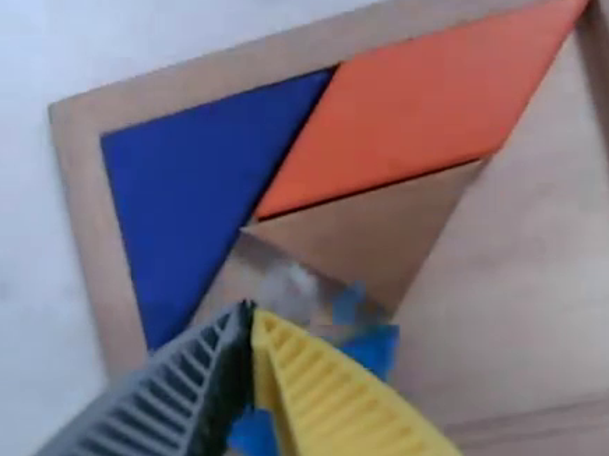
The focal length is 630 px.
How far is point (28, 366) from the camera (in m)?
0.14
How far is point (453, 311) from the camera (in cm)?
12.7
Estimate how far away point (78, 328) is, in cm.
13.8
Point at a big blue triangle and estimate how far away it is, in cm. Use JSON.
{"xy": [192, 191], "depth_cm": 12.6}
